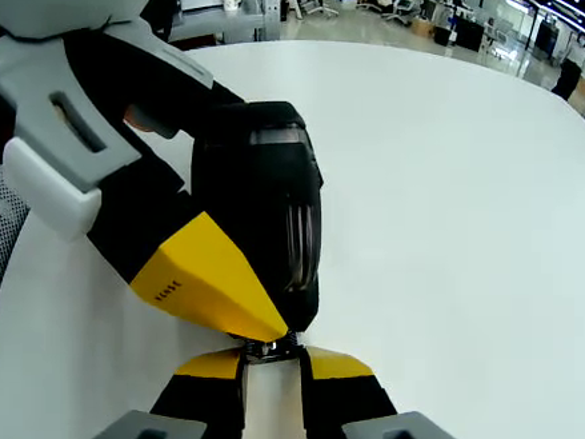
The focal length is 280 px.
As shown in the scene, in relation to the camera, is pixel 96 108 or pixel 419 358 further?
pixel 419 358

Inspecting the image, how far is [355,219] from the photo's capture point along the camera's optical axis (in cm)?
17.7

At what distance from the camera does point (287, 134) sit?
89 millimetres

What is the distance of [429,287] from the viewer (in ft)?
0.49

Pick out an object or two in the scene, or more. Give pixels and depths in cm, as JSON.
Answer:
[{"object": "case", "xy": [261, 211], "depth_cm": 8.5}]

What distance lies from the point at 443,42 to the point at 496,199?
4564 mm

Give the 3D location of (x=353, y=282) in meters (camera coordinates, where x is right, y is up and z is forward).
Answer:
(0.034, -0.034, 0.150)

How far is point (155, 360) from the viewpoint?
0.12m

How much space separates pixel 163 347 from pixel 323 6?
4801mm

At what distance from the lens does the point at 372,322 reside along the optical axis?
0.444ft

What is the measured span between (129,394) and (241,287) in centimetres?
9.5

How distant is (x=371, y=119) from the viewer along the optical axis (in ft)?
0.83

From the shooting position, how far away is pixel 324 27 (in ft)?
10.01

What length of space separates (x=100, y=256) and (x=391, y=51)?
1.685 feet

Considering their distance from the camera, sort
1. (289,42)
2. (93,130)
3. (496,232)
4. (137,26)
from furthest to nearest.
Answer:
(289,42), (496,232), (137,26), (93,130)

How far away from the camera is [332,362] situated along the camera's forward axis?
3.66 inches

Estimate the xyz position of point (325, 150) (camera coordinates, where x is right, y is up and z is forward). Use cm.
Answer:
(2.7, 5.5, 21.8)

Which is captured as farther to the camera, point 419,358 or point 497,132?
point 497,132
